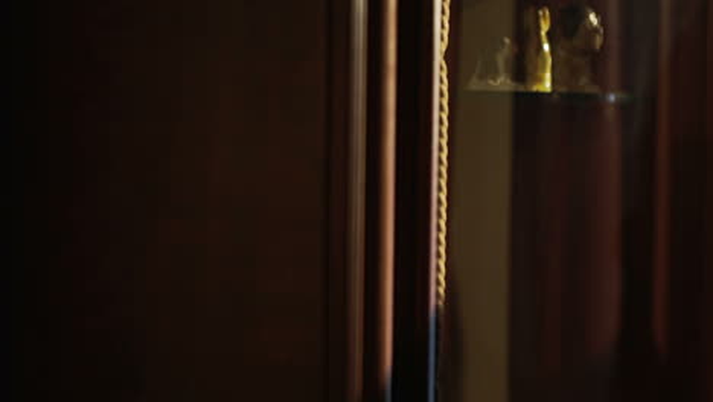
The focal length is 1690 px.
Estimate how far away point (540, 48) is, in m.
1.892
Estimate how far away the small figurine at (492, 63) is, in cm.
185.2
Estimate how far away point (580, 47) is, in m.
1.907
